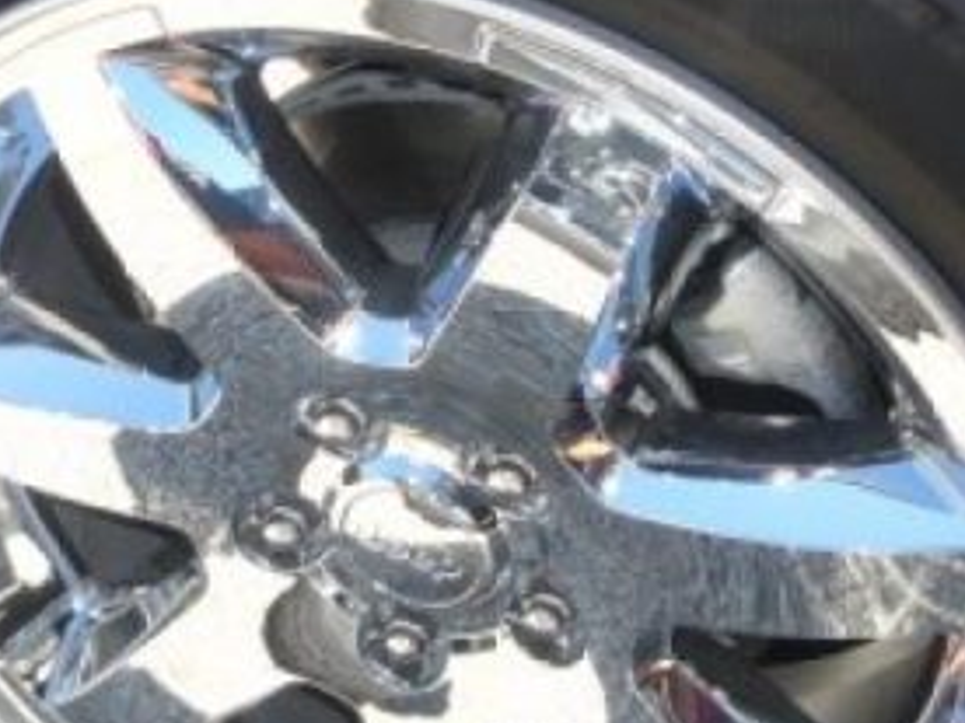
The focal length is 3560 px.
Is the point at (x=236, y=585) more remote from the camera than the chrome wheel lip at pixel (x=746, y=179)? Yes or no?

Yes

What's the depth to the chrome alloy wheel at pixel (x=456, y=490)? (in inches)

50.8 inches

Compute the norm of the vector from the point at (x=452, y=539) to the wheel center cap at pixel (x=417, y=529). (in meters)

0.014 meters

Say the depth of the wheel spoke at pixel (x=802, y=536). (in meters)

1.243 meters

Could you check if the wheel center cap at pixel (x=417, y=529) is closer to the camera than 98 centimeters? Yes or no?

No

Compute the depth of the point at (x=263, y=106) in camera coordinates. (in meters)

1.260 meters

